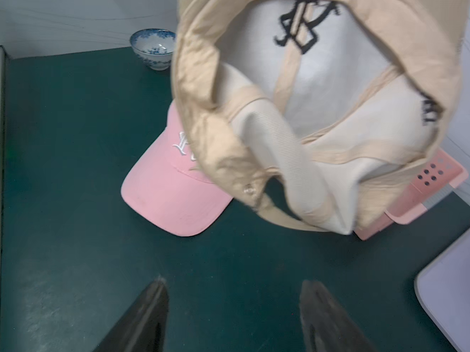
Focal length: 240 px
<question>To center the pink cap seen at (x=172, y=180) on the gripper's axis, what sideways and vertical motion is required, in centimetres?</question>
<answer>left by 9.0 centimetres; down by 10.4 centimetres</answer>
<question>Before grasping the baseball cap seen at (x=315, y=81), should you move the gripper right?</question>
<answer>yep</answer>
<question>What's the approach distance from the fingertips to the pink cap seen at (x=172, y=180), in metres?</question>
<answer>0.254 metres</answer>
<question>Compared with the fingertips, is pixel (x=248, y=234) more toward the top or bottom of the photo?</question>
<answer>top</answer>
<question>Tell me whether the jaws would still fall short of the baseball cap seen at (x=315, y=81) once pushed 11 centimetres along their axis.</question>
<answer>yep</answer>
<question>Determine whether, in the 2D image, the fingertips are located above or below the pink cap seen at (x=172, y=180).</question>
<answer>below</answer>
